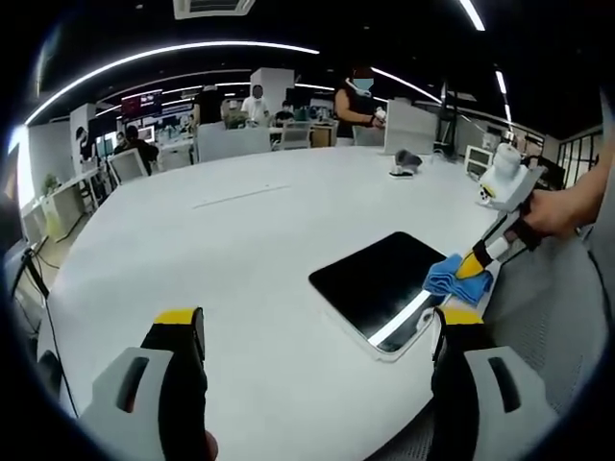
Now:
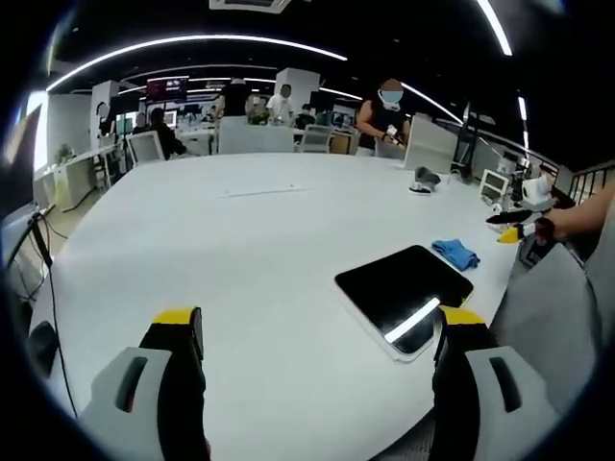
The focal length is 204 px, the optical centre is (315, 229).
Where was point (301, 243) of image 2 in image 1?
[276, 244]
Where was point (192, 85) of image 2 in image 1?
[168, 98]
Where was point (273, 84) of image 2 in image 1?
[248, 86]
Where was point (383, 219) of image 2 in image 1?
[363, 209]
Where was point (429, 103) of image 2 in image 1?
[406, 86]
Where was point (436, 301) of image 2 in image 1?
[425, 293]
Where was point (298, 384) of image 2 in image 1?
[276, 391]
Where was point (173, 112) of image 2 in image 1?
[151, 127]
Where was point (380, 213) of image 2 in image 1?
[359, 203]
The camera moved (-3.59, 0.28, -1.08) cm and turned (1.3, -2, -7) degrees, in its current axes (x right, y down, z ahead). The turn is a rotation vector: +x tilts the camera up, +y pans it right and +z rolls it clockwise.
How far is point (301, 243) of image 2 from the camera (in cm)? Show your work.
Match in image 1: (276, 244)
Lens distortion: small
Without the rotation = (276, 244) rotated by (-1.3, 2, 7) degrees = (281, 244)
Shift in x = 281 - 301 = -20 px
Pixels from centre = 281 - 315 = -34 px
Depth = (focal length * move right - pixels from centre * move ahead) / shift = (204 * (-3.59) - (-34) * (-1.08)) / (-20) = (-732.36 - 36.72) / (-20) = -769.08 / (-20) = 38.5 cm
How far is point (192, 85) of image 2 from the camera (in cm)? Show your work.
Match in image 1: (168, 98)
Lens distortion: too large to triangulate
Depth: about 382.3 cm
